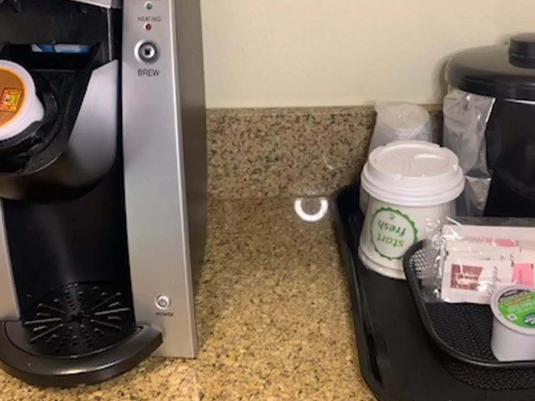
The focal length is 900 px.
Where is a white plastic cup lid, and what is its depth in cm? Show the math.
Position in the image: (413, 173)
Endpoints: (362, 171), (463, 177)
Apparent span = sqrt((463 - 362)**2 + (177 - 171)**2) = 101 px
Physical span ~ 8.1 cm
Distance = focal length * physical span / apparent span = 900 * 8.1 / 101 = 72.2 cm
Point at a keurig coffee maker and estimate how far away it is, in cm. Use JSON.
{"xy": [68, 139], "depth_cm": 57.2}
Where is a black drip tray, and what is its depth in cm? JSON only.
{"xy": [73, 338], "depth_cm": 62.9}
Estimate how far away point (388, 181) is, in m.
0.71
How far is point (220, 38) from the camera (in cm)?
82.0
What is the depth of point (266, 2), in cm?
81.0
